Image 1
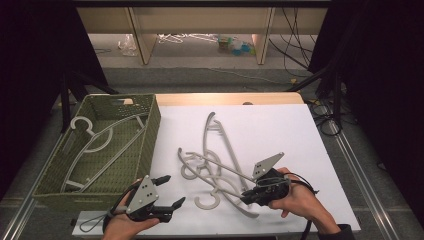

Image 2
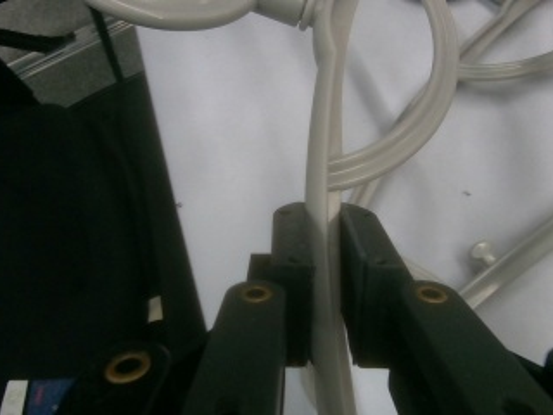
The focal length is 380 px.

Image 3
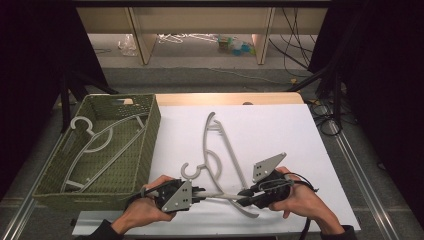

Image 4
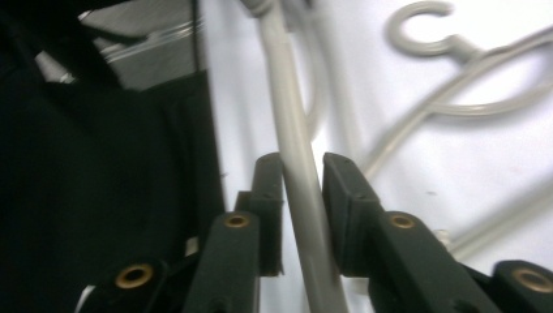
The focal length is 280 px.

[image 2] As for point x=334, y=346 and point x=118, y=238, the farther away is point x=118, y=238.
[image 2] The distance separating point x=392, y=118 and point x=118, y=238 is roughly 194 millimeters.
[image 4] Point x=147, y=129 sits 307 millimeters from the camera.
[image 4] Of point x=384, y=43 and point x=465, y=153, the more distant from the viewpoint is point x=384, y=43.
